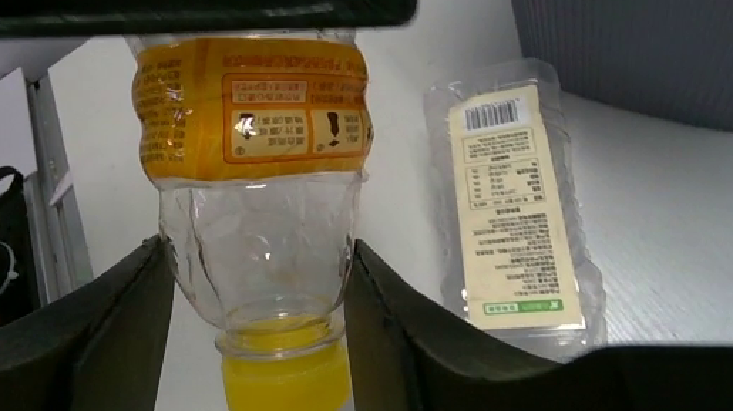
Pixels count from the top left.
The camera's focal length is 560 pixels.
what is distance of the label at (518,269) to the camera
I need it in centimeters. The camera is 27.5 centimeters from the label at (518,269).
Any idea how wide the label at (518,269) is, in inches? Around 2.0 inches, I'd say.
